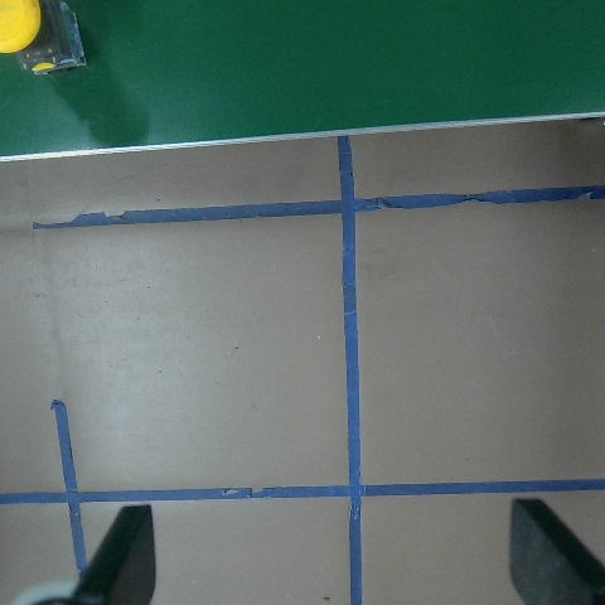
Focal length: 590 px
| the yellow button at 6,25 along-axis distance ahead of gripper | 18.4 centimetres. |
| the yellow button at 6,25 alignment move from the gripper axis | 16.6 centimetres left, 19.2 centimetres up. |
